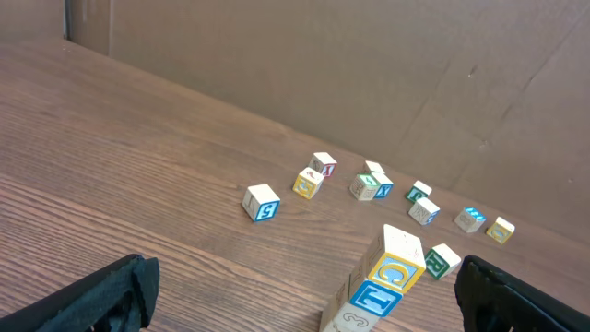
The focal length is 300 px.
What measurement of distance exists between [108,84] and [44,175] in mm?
262

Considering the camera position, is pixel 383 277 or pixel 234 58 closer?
pixel 383 277

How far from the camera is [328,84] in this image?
1.943 ft

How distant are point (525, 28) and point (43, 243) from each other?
2.296 ft

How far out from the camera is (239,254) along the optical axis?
1.003ft

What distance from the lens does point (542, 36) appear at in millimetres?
491

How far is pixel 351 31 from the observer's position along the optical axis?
0.541m

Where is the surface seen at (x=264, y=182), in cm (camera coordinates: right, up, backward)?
(-4.6, -2.2, -42.8)

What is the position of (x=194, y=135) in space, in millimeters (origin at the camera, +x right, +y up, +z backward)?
(-159, 49, -467)

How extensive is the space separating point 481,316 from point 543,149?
672mm

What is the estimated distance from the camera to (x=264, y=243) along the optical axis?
1.082 ft

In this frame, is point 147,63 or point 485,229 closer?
point 485,229

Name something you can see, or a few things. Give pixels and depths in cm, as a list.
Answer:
- brown cardboard wall (277, 55): 58.6 cm
- tower (392, 278): 20.6 cm

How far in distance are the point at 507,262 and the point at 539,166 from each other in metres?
0.242

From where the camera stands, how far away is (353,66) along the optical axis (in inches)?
22.35

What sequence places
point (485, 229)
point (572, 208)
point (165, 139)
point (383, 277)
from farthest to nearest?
point (572, 208) > point (485, 229) > point (165, 139) > point (383, 277)

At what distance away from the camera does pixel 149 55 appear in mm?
636

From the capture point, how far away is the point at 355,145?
0.639 meters
